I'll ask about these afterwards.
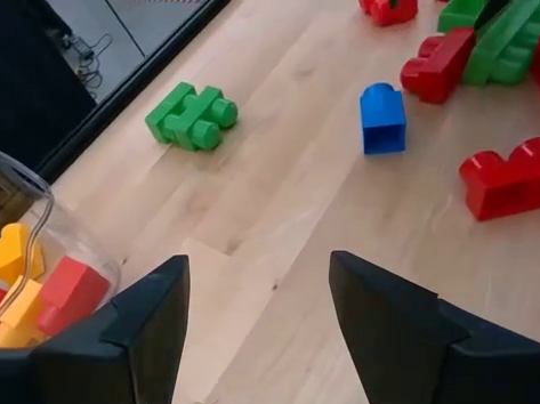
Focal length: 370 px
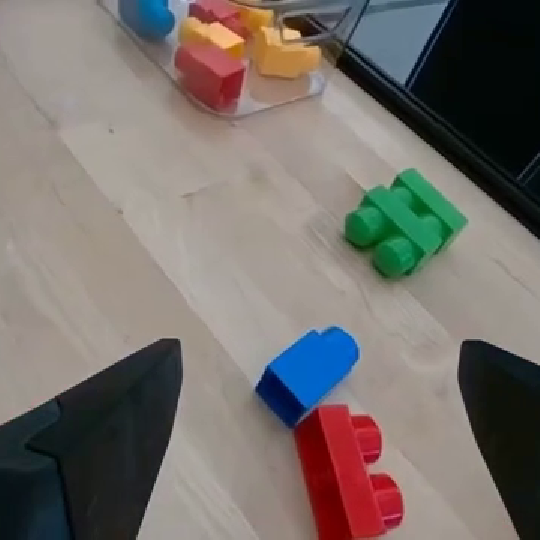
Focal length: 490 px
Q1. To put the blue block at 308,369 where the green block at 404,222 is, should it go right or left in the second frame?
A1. right

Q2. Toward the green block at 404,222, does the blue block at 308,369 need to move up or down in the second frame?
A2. up

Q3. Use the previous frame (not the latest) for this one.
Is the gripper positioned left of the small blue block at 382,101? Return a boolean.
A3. true

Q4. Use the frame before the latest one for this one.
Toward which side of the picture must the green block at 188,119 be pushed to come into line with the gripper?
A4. right

